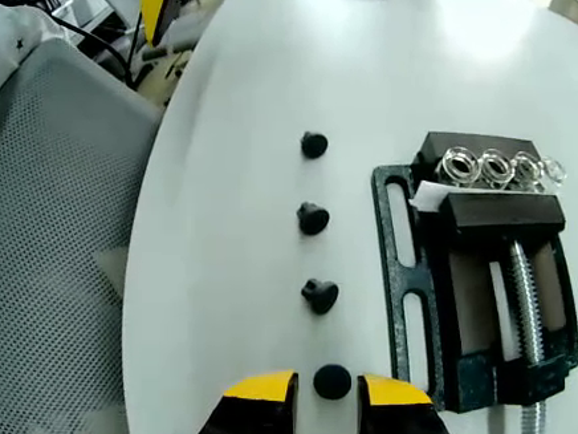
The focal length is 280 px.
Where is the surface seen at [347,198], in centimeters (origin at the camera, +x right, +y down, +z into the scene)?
(3.7, -1.2, 17.3)

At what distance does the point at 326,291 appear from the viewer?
138 millimetres

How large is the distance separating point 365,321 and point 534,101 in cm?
29.3

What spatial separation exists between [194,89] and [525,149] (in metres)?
0.288

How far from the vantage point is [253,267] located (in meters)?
0.163

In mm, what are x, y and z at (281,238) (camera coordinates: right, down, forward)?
(-4, 13, 168)

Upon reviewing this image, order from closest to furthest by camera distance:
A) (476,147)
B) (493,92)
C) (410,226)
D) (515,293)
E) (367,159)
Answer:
(515,293)
(476,147)
(410,226)
(367,159)
(493,92)

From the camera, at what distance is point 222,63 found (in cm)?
27.3

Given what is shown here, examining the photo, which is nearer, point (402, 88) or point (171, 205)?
point (171, 205)

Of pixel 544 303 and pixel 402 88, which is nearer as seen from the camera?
pixel 544 303

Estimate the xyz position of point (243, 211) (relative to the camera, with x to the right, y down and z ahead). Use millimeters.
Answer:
(-30, -4, 181)

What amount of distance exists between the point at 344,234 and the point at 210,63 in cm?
25.2

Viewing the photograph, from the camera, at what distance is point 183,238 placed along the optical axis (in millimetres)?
180

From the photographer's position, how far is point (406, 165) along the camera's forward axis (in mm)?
172

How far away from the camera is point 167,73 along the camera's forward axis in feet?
4.866

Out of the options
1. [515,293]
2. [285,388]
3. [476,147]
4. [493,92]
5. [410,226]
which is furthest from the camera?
[493,92]

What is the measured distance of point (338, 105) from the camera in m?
0.212

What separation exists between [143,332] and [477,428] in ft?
0.702

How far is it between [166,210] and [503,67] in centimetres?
37.9

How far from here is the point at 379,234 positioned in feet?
0.519

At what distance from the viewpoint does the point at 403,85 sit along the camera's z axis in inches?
8.51

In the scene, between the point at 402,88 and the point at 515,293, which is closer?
the point at 515,293

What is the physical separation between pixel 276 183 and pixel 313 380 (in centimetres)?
12.3
